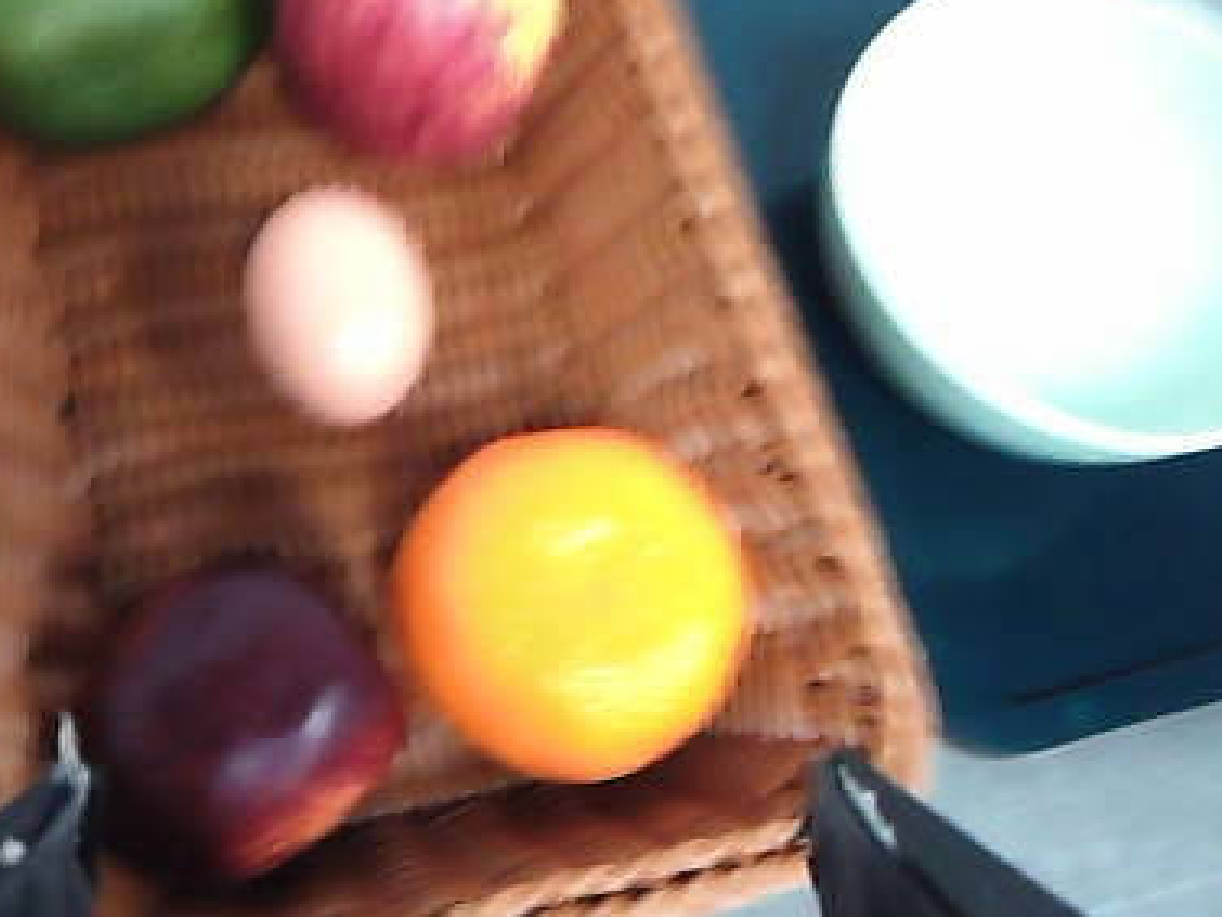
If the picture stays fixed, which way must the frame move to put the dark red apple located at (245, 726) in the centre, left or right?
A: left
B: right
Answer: A: left
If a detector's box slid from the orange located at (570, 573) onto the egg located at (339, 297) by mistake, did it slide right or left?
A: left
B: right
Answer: A: left
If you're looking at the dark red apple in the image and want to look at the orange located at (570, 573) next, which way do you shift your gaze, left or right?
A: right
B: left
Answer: A: right
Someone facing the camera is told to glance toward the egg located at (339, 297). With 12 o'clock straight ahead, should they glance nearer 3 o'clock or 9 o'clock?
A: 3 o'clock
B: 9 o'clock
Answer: A: 3 o'clock
